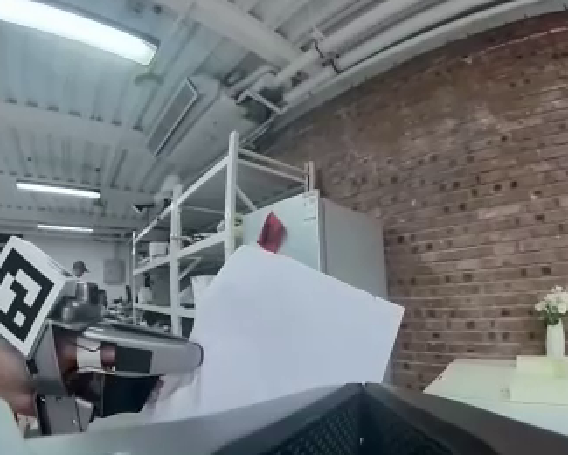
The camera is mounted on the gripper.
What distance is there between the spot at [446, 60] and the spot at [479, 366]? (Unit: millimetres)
Around 1675 mm.
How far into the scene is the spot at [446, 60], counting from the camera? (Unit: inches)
48.7 in from the camera.
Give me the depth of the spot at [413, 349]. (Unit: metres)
The depth is 1.162 m.
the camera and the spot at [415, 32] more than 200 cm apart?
No.
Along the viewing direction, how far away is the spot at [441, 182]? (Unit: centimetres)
It's about 118.0 cm away.
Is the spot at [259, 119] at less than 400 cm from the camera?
Yes.
